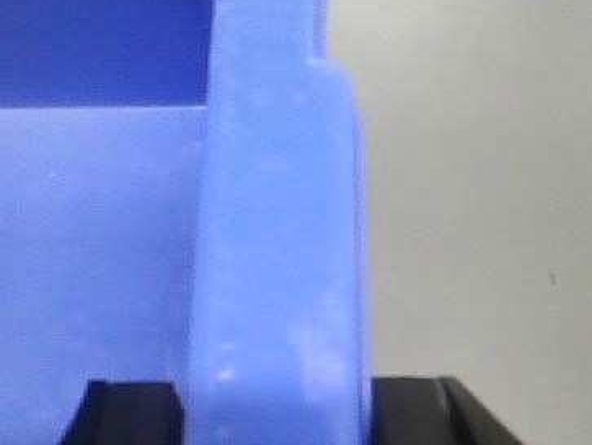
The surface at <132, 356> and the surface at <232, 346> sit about 19 cm from each other.
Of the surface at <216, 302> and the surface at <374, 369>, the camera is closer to the surface at <216, 302>.
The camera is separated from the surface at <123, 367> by 28 cm.
